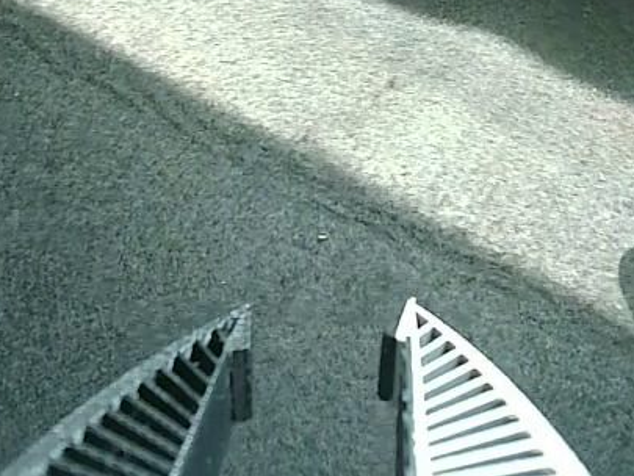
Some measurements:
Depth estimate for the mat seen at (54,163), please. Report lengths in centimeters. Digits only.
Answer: 25.6
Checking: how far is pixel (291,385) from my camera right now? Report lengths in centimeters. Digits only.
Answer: 20.3
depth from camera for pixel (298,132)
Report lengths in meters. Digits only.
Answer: 0.261
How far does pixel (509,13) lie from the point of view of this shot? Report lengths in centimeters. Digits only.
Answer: 29.5
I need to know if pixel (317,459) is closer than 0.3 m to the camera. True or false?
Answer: true
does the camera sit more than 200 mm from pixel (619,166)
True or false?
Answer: true
